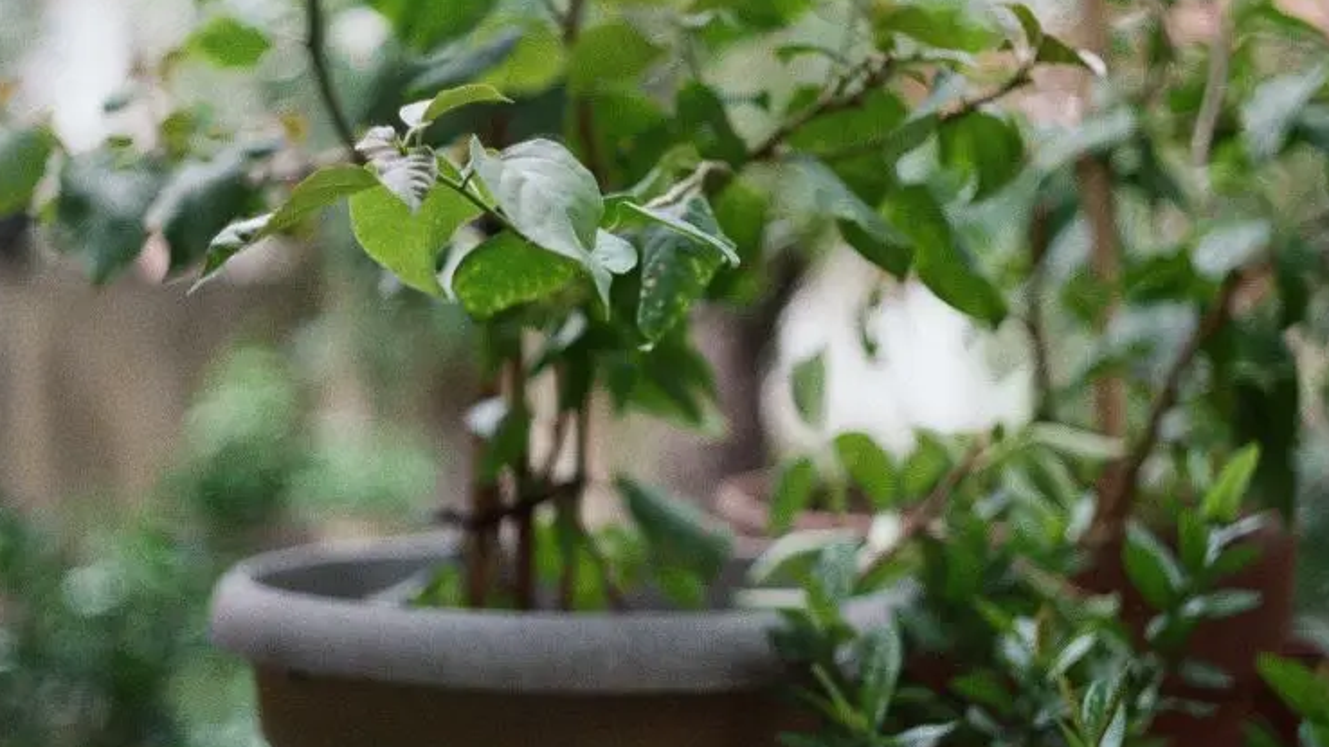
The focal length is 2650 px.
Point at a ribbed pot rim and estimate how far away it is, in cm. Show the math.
Location: (483, 645)
Edges: (211, 605), (886, 618)
Size in pixels = √((886 − 211)² + (618 − 605)²) = 675 px
Real size ≈ 32.0 cm
Distance = focal length × real size / size in pixels = 2650 × 32.0 / 675 = 125.6 cm
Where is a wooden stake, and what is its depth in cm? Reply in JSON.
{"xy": [1099, 44], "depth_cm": 150.8}
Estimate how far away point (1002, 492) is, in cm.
147.4
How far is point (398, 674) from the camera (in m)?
1.25
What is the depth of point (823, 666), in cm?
124.3
